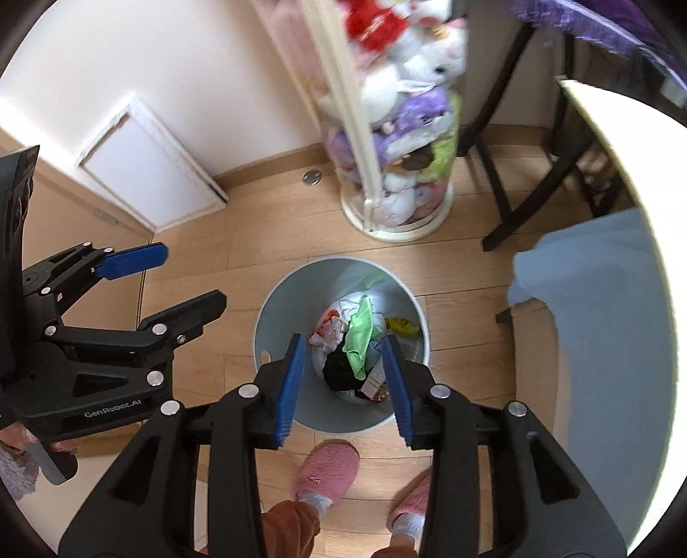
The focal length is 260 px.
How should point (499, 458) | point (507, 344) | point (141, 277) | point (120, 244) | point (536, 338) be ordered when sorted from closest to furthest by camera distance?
point (499, 458), point (536, 338), point (507, 344), point (120, 244), point (141, 277)

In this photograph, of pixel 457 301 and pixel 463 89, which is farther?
pixel 457 301

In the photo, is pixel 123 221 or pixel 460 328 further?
pixel 123 221

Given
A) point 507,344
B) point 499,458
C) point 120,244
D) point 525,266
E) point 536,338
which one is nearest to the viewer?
point 499,458

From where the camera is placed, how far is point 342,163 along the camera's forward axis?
17.22 inches

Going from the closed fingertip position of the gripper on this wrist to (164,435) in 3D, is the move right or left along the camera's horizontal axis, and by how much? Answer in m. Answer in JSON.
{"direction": "left", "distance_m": 0.052}

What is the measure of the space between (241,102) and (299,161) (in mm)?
267

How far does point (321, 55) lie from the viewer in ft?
0.673

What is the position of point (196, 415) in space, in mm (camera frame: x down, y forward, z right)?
(46, 68, -48)

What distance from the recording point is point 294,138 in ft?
2.165

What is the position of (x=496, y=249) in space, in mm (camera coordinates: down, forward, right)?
(-63, 555, 368)

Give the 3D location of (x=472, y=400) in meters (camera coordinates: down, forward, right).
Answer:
(0.269, 0.477, 0.281)

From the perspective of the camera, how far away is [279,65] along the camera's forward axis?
42.9cm

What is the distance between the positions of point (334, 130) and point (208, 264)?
60.4 cm

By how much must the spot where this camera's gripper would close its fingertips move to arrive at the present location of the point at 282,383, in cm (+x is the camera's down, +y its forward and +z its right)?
(0.1, -4.4, -2.2)

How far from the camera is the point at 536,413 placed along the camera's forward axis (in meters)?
0.266

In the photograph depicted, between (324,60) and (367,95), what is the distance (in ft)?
0.227

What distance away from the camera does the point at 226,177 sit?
76.7 centimetres

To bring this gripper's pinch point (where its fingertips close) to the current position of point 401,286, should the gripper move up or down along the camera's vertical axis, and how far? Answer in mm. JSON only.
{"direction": "up", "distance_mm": 25}

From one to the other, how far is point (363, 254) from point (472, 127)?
446mm

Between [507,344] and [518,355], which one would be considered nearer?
[518,355]

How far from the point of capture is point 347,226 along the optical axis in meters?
0.669

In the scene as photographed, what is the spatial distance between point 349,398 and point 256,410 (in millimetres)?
493

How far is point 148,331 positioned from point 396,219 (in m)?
0.525

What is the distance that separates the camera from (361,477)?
0.483 metres

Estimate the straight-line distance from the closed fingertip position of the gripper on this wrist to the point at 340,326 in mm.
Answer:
430

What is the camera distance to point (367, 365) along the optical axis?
0.516 metres
